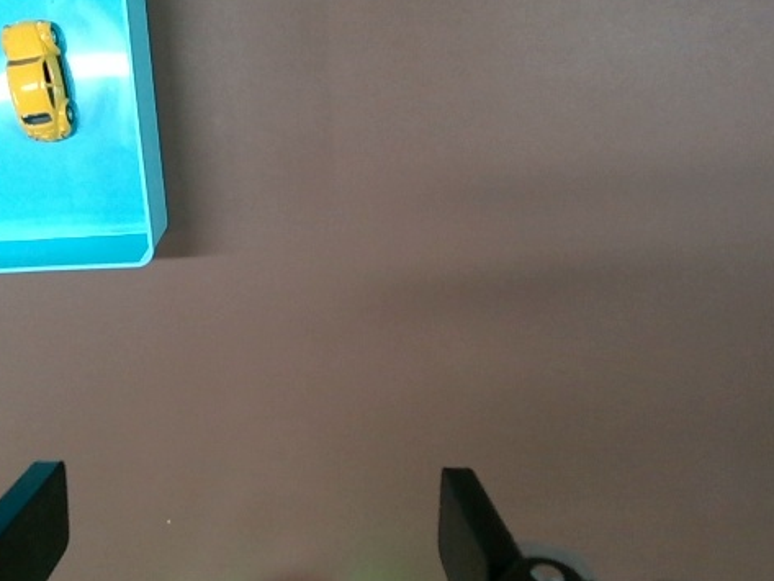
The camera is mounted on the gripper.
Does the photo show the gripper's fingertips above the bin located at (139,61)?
no
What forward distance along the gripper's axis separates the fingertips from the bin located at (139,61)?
15.1 inches
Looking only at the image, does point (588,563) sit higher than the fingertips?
no
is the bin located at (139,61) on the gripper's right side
no
